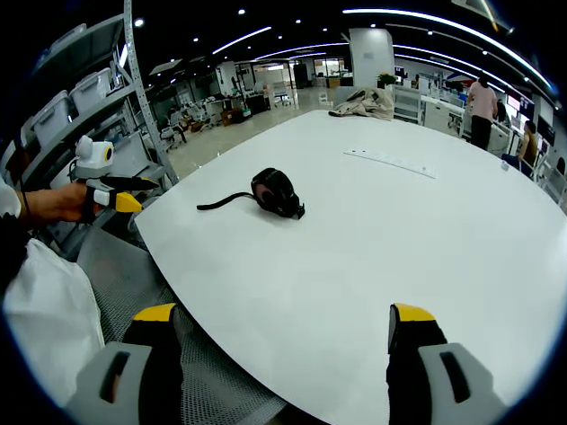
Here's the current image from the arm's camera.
Estimate the distance that separates the spot at pixel [374, 69] and the spot at pixel [225, 98]. Report lengths in feet. Round it.
Answer: ~14 feet
Note to self: check how much farther the spot at pixel [277, 86] is from the camera than the spot at pixel [213, 349]. Report lengths in feet. Round it.
Answer: ~16 feet
Work out how far the spot at pixel [277, 86] is from the spot at pixel [177, 157]. Report lengths in feet. Round it.
Answer: ~13 feet
Along the viewing direction, how far away is the spot at pixel [177, 157]? Report lengths in feet. Round it.
Answer: ~10 feet
How far does the spot at pixel [137, 301] sit from the spot at pixel [208, 118]? Report lengths in feet. Round it.
Answer: ~17 feet
Order the spot at pixel [137, 301] and the spot at pixel [225, 98] by distance to the camera: which is closest?
Answer: the spot at pixel [137, 301]
How far into the scene is the spot at pixel [374, 69], counting from the camera? Report lengths in feet. Round it.
Answer: ~13 feet
Depth of the spot at pixel [208, 118] from the viewer? Report lengths in feet. Round it.
Answer: ~14 feet
